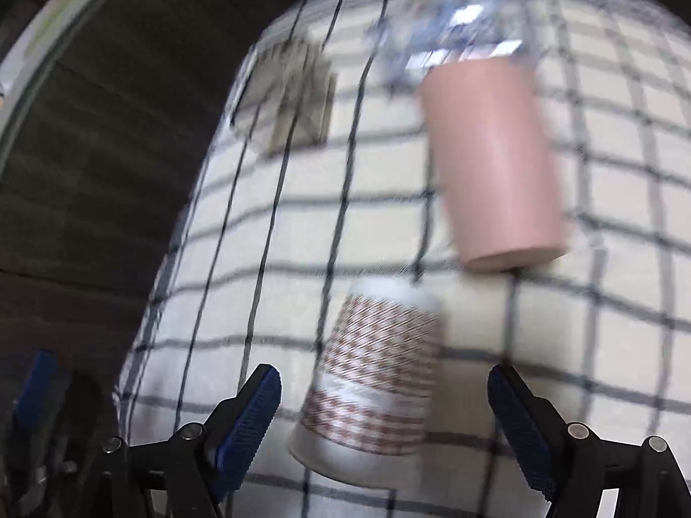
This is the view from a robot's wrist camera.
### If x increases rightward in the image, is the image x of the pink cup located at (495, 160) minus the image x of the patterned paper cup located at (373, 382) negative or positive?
positive

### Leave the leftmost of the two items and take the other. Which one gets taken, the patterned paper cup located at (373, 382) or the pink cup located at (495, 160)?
the pink cup

